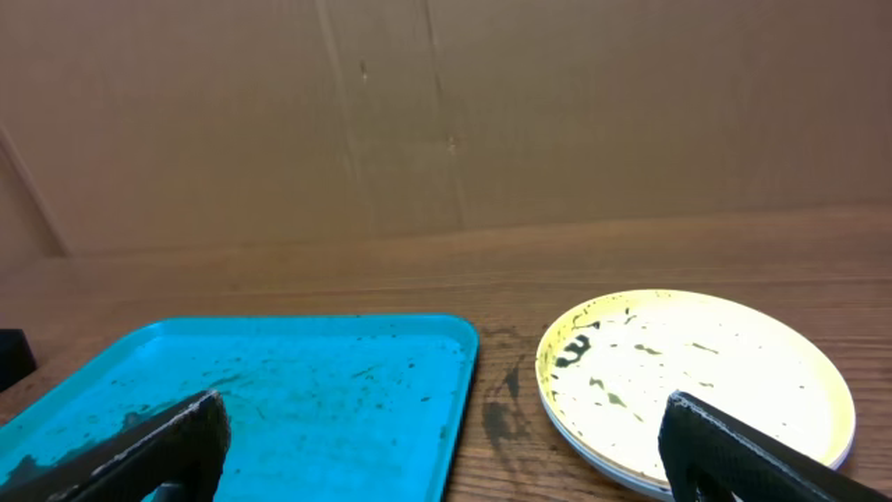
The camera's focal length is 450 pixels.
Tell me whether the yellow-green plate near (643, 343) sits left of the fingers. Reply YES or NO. NO.
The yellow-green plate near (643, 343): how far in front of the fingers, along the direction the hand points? Something like 22.1 cm.
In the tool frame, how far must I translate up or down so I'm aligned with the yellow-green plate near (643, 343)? You'd move 14.4 cm down.
